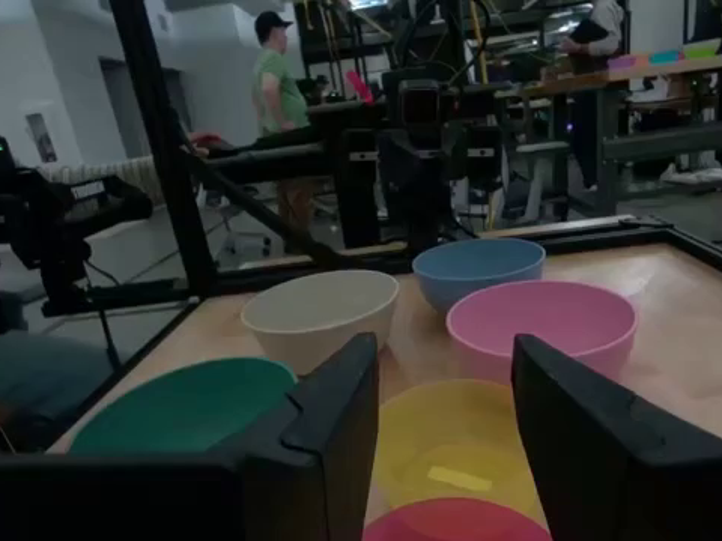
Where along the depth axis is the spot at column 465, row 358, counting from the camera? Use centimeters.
around 36.4 cm
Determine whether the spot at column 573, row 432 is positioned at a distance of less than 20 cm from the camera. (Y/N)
Y
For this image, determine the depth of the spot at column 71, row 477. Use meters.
around 0.038 m
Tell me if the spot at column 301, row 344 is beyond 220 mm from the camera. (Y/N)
Y
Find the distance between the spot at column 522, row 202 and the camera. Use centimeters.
around 239.9 cm
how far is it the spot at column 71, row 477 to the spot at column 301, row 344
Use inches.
around 16.4 in
